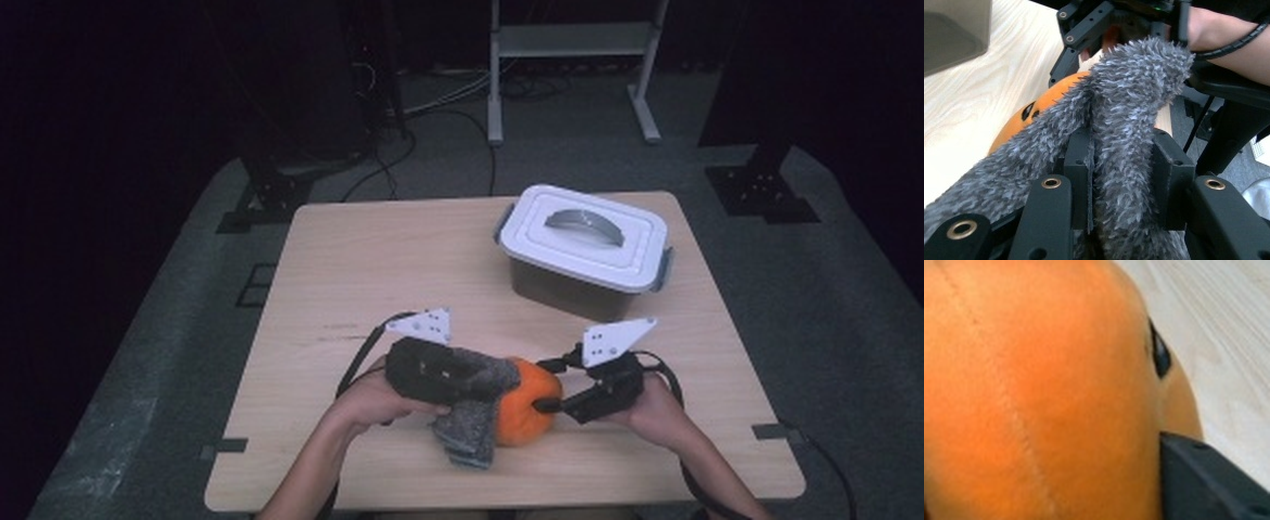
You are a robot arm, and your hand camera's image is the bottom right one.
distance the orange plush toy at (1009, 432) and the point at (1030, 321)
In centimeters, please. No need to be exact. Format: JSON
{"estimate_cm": 2}

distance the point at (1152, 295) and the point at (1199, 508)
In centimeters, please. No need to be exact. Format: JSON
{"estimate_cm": 26}

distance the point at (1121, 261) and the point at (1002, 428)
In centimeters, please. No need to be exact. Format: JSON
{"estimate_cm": 30}

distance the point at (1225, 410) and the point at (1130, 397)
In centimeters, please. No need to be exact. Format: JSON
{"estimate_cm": 18}

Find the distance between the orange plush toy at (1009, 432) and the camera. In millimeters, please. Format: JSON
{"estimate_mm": 75}

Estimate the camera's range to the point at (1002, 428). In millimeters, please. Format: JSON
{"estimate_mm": 75}

